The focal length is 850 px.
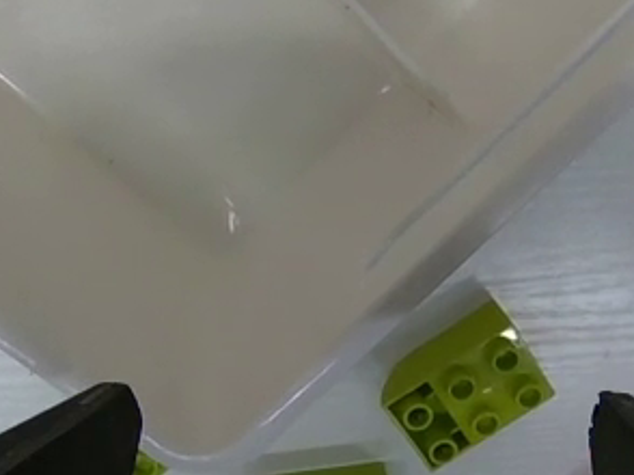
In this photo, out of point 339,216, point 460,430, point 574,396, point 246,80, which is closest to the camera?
point 339,216

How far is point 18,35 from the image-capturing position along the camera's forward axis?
227mm

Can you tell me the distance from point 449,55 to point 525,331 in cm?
9.7

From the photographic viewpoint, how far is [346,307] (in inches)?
6.77

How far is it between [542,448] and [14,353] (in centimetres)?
19.4

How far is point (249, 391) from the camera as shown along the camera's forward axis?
7.02 inches

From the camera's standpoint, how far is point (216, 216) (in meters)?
0.247

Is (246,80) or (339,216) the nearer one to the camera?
(339,216)

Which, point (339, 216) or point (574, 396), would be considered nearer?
point (339, 216)

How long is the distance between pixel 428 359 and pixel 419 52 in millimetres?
91

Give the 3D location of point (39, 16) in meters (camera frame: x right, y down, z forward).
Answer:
(-0.070, -0.055, 0.226)

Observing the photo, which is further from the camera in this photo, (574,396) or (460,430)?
(574,396)

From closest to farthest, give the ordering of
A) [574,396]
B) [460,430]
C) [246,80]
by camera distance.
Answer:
[246,80]
[460,430]
[574,396]

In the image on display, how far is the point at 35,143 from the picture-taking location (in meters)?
0.222

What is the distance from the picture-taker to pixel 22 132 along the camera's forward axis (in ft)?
0.727

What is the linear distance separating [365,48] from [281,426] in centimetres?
11.3

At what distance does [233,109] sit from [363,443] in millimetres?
117

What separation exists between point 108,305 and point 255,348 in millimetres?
33

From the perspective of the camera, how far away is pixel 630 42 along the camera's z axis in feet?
0.517

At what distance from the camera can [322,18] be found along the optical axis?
0.765 ft

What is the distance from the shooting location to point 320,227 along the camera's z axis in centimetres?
21.4

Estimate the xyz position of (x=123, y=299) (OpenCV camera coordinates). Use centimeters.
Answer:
(-4.3, 1.4, 19.5)

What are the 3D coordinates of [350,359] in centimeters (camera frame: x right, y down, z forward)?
(0.7, 2.4, 16.8)
